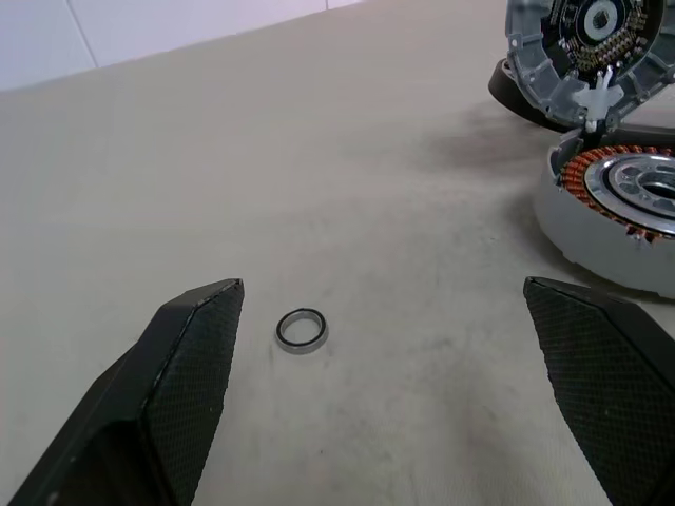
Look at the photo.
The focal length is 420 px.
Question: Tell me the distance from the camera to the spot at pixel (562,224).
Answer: 16.0 centimetres

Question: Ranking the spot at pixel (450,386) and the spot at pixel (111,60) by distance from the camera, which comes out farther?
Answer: the spot at pixel (111,60)

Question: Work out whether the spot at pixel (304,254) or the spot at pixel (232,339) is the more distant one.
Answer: the spot at pixel (304,254)

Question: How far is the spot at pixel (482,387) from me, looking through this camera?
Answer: 12.6 centimetres

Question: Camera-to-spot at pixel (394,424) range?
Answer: 12.1 centimetres

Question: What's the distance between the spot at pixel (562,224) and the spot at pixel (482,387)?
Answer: 7.6 centimetres

